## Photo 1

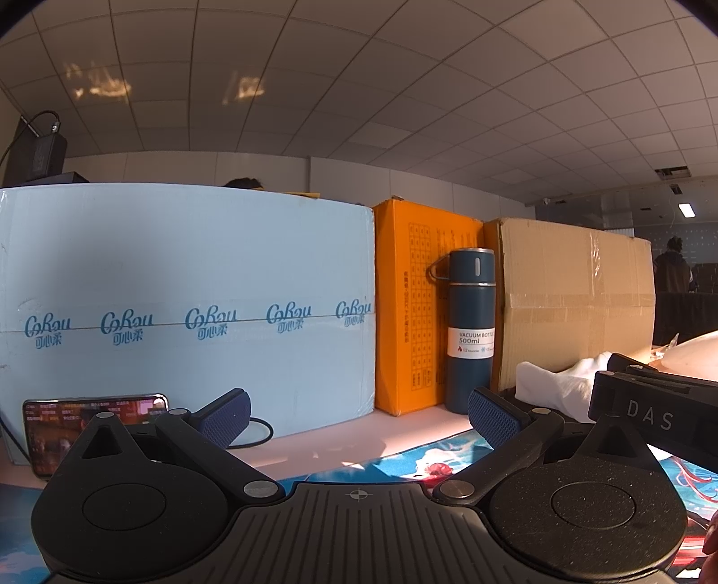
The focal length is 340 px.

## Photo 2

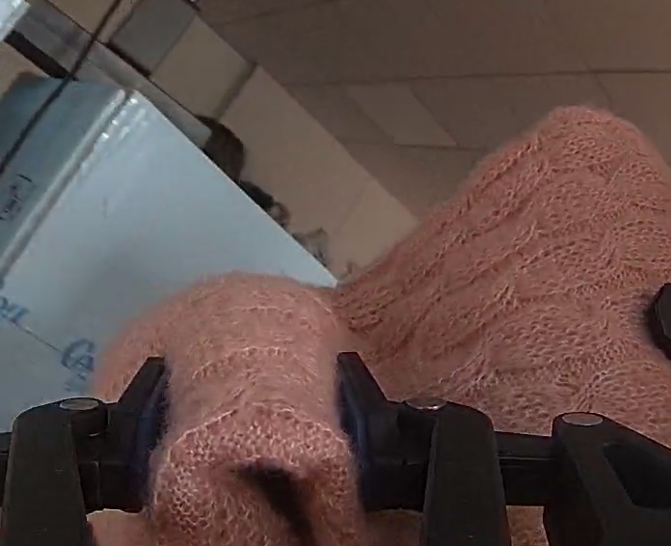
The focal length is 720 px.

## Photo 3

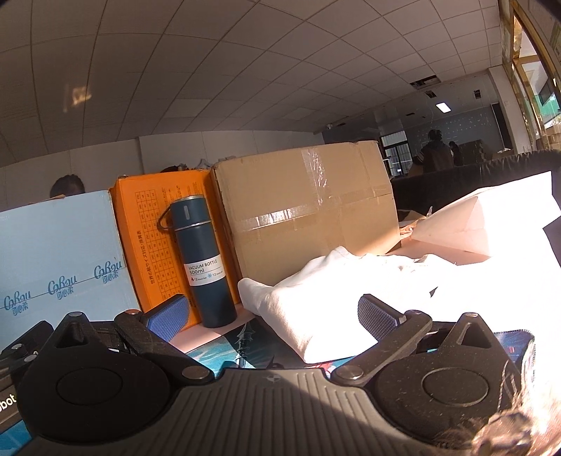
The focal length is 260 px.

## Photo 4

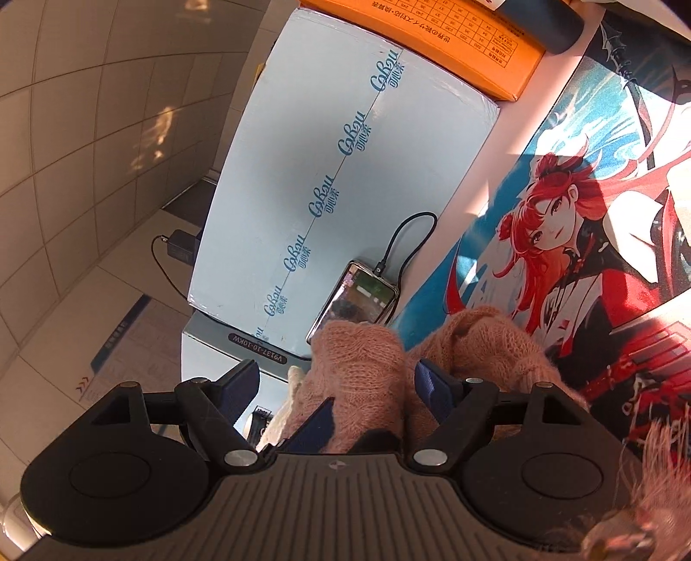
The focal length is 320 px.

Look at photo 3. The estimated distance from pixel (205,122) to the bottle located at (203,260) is 163.1 inches.
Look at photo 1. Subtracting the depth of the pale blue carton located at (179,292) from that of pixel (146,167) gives 110.3 inches.
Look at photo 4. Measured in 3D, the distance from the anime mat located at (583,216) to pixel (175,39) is 116.9 inches.
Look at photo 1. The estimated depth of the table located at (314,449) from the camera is 12.7 inches.
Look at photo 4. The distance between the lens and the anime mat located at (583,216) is 5.4 inches.
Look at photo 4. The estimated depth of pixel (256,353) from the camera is 22.1 inches.
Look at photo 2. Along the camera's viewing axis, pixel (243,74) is 171.4 inches out.
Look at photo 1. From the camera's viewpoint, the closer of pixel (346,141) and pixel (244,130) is pixel (244,130).
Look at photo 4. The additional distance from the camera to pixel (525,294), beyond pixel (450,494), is 4.9 inches.
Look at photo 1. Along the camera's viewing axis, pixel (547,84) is 77.6 inches out.
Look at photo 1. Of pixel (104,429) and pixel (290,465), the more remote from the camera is pixel (290,465).
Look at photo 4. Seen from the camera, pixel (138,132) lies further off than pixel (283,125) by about 71.9 inches.
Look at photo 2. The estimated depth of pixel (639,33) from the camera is 91.6 inches.
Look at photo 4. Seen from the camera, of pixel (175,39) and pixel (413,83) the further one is pixel (175,39).
